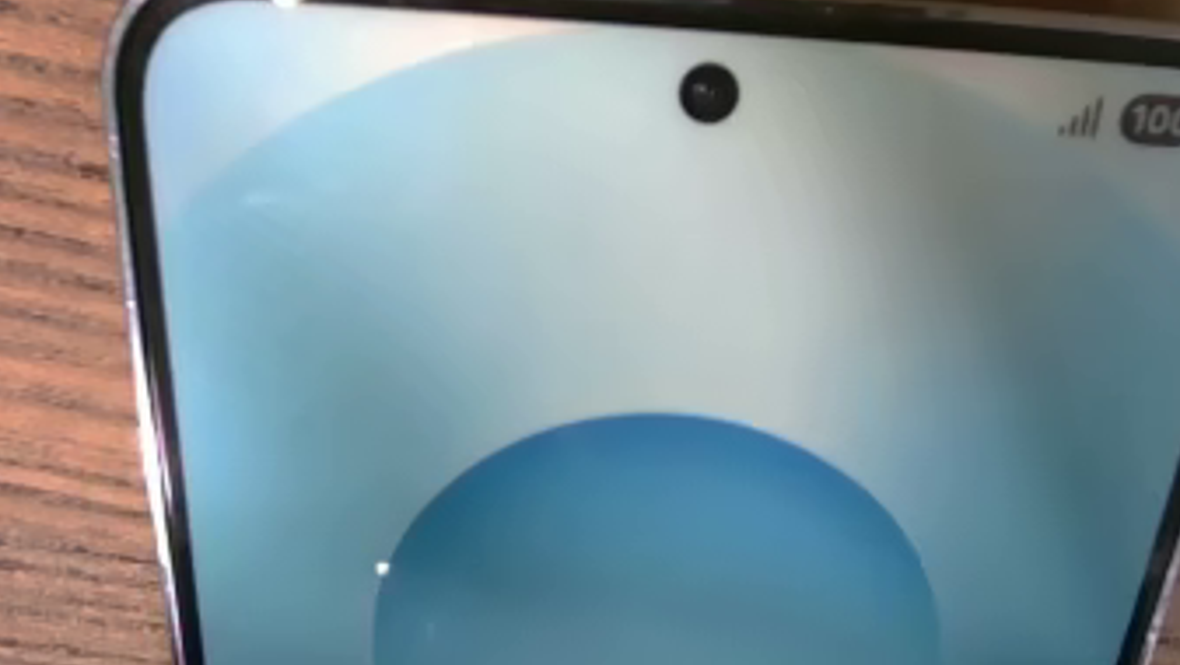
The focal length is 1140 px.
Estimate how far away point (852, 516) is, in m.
0.078
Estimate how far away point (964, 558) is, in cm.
8.0
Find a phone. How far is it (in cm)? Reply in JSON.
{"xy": [691, 309], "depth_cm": 7.2}
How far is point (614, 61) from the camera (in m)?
0.066
